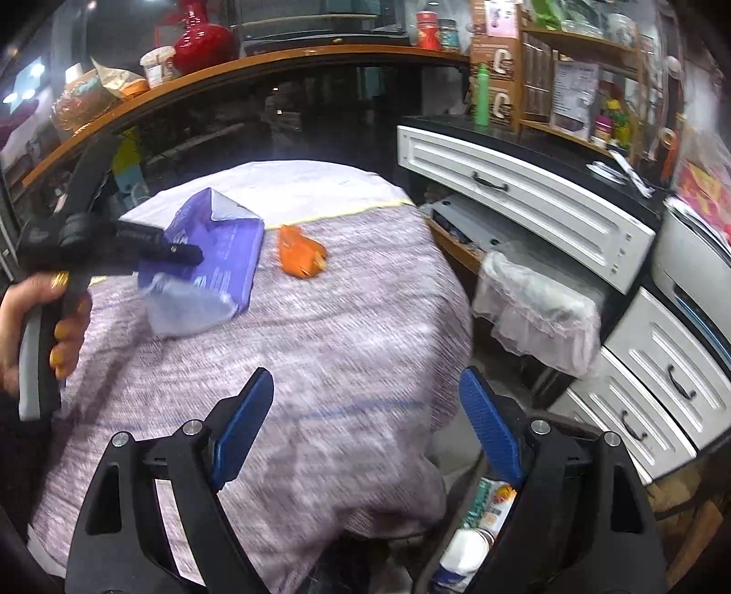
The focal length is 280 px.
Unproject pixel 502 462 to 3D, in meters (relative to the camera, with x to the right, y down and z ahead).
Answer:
(0.041, 0.050, 0.067)

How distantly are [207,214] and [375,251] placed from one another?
197mm

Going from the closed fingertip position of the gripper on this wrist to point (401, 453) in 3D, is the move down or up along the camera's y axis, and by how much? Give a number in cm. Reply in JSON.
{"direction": "down", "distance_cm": 5.0}

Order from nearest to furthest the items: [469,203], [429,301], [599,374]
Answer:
1. [429,301]
2. [599,374]
3. [469,203]

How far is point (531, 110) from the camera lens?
608 mm

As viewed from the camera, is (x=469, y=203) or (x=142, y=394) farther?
(x=469, y=203)

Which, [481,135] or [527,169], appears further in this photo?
[481,135]

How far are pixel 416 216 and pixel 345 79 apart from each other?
1872 mm

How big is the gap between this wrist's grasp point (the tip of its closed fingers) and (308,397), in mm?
54

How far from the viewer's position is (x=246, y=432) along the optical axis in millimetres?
82

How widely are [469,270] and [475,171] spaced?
12.77 inches

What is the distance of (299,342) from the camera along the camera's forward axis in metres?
0.191

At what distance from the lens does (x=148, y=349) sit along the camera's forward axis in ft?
0.628

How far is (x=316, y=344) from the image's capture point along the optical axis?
189 millimetres

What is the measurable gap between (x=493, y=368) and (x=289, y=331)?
2.915ft

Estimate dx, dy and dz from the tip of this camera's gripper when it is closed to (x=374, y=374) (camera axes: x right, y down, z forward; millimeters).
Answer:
(4, 12, 39)

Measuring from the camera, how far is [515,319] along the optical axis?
640 mm

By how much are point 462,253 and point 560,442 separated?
813mm

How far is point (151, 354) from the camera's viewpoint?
187 millimetres

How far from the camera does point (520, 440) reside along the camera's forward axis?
0.066 m

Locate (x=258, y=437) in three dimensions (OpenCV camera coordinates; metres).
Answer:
(-0.063, 0.083, 0.140)

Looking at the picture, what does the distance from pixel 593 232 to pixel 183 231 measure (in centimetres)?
65.4

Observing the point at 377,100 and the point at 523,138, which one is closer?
the point at 523,138

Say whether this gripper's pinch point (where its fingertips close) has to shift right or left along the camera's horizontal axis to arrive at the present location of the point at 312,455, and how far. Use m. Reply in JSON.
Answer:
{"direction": "left", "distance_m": 0.030}

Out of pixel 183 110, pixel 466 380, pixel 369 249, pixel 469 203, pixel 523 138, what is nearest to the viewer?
pixel 466 380

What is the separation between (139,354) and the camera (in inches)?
7.36

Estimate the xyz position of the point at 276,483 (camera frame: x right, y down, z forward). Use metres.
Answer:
(-0.047, 0.099, 0.119)
